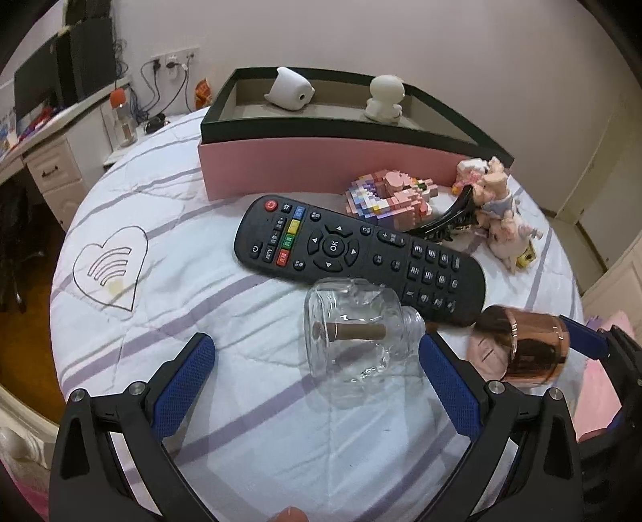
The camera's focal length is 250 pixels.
Along the viewing direction, how far away is the spot at pixel (x=487, y=346)? (in inches) Format: JSON
=> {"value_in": 4.1}
Give me the direct distance from the spot at pixel (x=145, y=109) to the spot at pixel (x=140, y=383). (in inches) Format: JSON
=> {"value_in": 52.6}
What's the front-to-back distance from the spot at pixel (x=145, y=109) to the spot at pixel (x=488, y=128), relative to the camera? (in inches) Format: JSON
=> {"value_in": 11.3}
How much distance separates the camera from the spot at pixel (x=140, y=383)? (in inches) Format: JSON
=> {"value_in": 2.5}
Work out how far the spot at pixel (x=487, y=346) is from the spot at pixel (x=180, y=242). (in inches) Format: JSON
=> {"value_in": 7.3}
